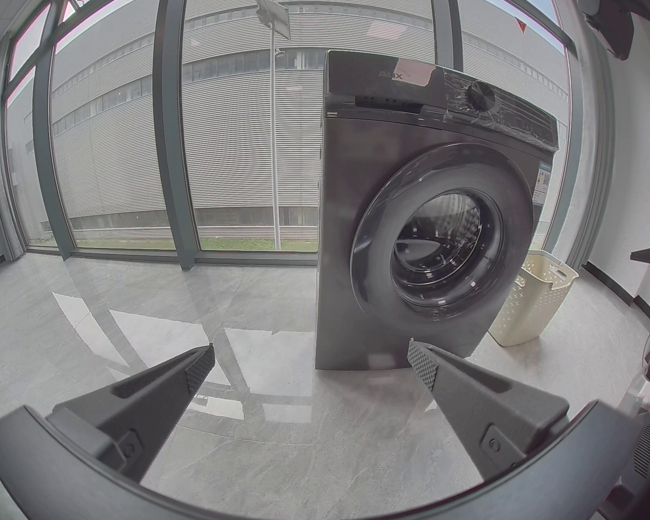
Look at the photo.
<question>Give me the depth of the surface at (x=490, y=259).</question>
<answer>460 millimeters</answer>
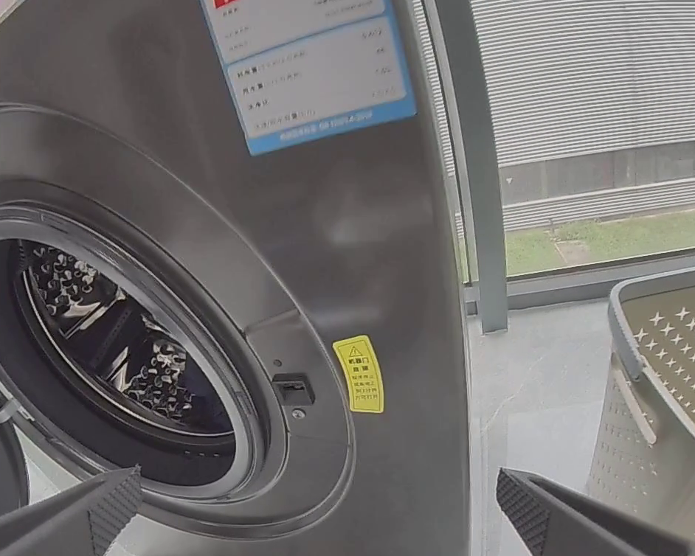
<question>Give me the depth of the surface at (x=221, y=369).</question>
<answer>225 millimeters</answer>
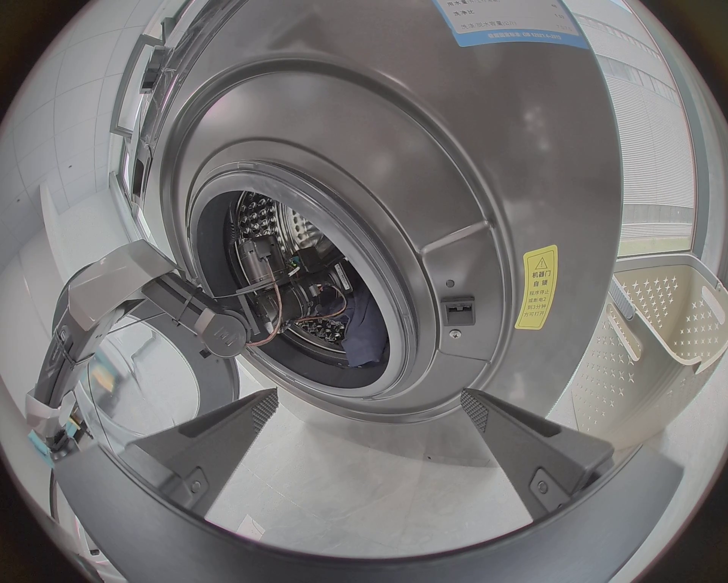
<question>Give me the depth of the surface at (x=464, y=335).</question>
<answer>132 millimeters</answer>
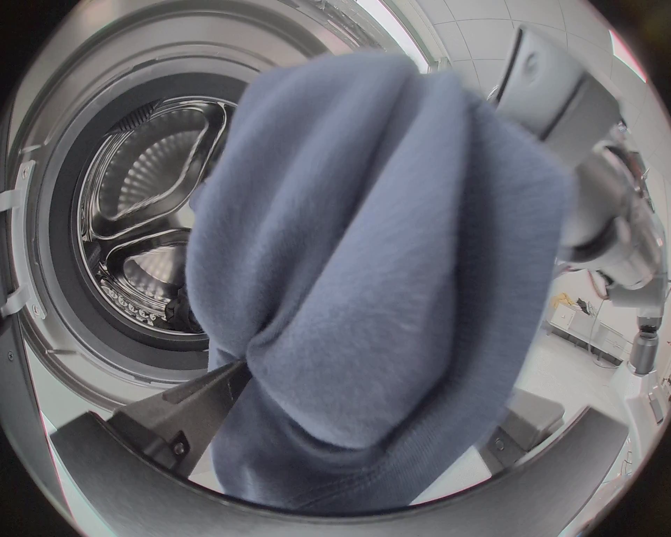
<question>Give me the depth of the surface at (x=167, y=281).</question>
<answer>336 millimeters</answer>
